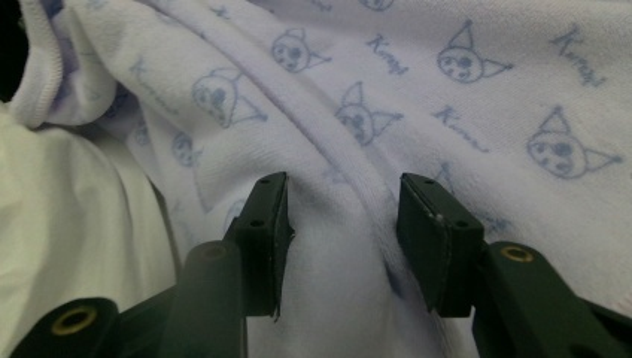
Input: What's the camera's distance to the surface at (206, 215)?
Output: It's roughly 5.8 inches from the lens.
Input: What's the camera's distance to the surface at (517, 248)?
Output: It's roughly 2.8 inches from the lens.
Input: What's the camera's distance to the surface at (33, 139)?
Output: It's roughly 7.7 inches from the lens.
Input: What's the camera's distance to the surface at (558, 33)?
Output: It's roughly 4.6 inches from the lens.
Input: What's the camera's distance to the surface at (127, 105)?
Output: It's roughly 8.2 inches from the lens.
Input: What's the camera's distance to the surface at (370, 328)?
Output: It's roughly 3.8 inches from the lens.
